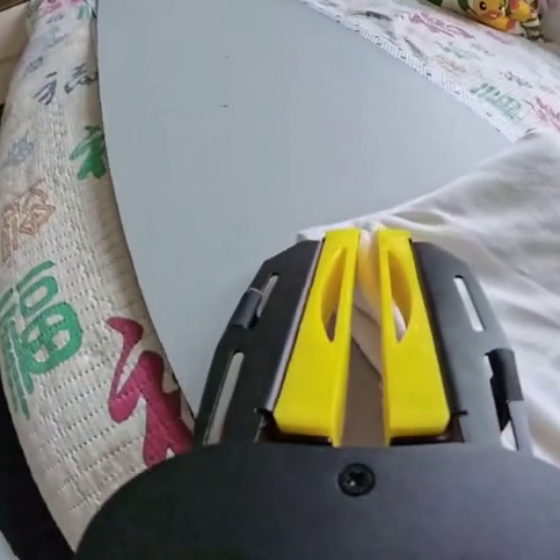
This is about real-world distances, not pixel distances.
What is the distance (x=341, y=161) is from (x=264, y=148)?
8.8 cm

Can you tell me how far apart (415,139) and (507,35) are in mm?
1378

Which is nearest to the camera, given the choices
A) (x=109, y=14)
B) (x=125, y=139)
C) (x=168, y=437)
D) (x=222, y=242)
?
(x=168, y=437)

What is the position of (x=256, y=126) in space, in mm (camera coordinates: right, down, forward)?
(-35, -183, 371)

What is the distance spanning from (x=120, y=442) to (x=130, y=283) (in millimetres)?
133

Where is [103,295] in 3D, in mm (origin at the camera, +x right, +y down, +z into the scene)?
(-159, 18, 280)

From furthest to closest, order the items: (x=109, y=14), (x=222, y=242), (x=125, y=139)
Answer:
1. (x=109, y=14)
2. (x=125, y=139)
3. (x=222, y=242)

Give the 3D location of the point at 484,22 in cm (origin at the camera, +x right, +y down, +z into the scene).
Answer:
(88.2, -117.6, 97.0)

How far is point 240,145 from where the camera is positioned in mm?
351

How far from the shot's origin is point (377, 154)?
1.159 ft

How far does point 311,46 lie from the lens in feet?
1.732

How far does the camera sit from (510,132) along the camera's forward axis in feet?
1.433

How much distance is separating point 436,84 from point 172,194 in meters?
0.522

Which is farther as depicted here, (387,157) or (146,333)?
(387,157)

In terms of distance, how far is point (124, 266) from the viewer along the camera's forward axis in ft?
0.972

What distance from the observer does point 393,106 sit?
42.2 centimetres

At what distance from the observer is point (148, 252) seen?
0.915ft

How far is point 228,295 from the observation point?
258mm

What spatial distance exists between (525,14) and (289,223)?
5.911ft

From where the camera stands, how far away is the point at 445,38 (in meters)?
0.700

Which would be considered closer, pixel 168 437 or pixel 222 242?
pixel 168 437

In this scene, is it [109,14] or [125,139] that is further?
[109,14]

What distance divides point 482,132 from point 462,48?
54.0 centimetres
